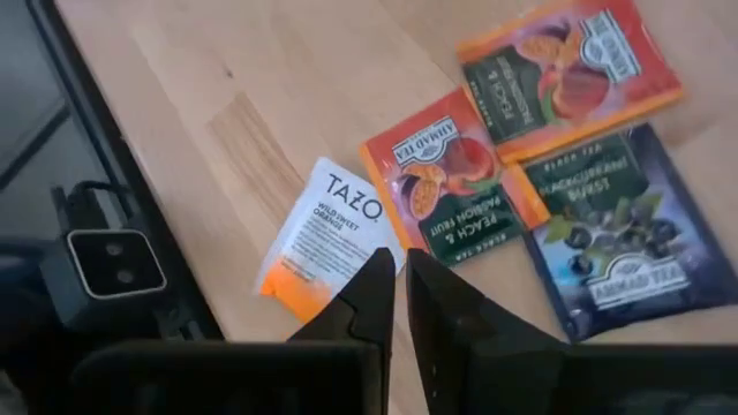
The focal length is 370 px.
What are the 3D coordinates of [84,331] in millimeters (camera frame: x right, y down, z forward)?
(-143, 64, 189)

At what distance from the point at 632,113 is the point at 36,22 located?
42.5 cm

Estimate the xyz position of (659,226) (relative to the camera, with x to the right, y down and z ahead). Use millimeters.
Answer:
(117, 8, 148)

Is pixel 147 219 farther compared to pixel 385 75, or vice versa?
pixel 147 219

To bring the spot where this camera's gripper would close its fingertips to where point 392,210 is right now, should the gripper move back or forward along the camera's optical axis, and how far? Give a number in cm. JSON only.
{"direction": "forward", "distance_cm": 7.6}

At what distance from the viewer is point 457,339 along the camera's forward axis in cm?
6.6

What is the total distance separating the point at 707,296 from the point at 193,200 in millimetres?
258

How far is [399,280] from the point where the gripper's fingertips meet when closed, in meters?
0.076

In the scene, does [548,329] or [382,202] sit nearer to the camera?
[548,329]

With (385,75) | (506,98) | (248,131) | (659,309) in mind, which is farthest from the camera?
(248,131)

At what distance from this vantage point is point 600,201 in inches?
6.13

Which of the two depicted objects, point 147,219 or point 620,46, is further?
point 147,219

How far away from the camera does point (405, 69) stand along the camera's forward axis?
0.194 meters

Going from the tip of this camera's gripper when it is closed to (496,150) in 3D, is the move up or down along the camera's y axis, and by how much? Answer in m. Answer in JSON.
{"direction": "up", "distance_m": 0.044}

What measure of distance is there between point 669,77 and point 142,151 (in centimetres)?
29.6

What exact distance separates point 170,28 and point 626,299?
1.007 ft

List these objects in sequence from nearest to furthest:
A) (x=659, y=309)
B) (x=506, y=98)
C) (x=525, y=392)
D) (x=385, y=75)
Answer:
(x=525, y=392) < (x=659, y=309) < (x=506, y=98) < (x=385, y=75)

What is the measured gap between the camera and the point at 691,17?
0.154 metres

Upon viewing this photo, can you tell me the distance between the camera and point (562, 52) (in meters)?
0.167

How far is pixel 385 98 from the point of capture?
0.643ft

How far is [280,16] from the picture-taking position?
0.224 meters

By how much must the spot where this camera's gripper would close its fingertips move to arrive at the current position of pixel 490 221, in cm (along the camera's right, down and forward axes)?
(4.5, -1.1, 5.9)

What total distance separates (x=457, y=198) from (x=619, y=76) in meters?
0.085

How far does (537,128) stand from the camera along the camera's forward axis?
168 millimetres

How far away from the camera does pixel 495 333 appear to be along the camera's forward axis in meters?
0.061

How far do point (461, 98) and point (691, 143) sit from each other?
0.095m

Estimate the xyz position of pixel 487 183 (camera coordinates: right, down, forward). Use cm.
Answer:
(5.5, -1.0, 17.1)
